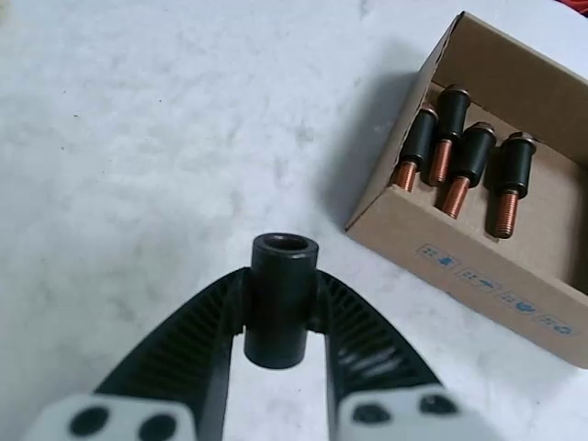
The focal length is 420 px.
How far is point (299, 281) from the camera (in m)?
0.12
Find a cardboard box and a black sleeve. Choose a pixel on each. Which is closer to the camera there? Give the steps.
Cardboard box: at (459, 261), depth ≈ 18.7 cm
Black sleeve: at (281, 316), depth ≈ 12.2 cm
Depths: 12.2 < 18.7
Closer to the camera: black sleeve
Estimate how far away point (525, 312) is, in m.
0.19
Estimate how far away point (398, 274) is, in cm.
22.2
